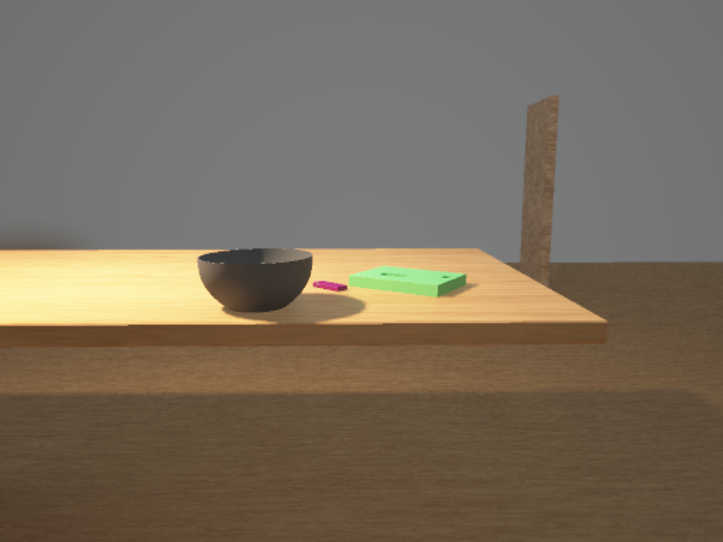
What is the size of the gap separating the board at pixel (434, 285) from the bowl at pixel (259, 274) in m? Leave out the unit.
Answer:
0.11
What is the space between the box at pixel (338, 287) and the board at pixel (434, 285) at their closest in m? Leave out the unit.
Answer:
0.02
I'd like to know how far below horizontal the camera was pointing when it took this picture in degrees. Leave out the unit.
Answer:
10
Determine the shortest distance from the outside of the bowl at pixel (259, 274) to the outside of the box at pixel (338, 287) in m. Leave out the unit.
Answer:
0.07
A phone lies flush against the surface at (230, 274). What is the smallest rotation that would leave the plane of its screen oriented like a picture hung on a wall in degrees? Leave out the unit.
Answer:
6
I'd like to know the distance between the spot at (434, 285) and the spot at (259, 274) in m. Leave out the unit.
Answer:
0.26
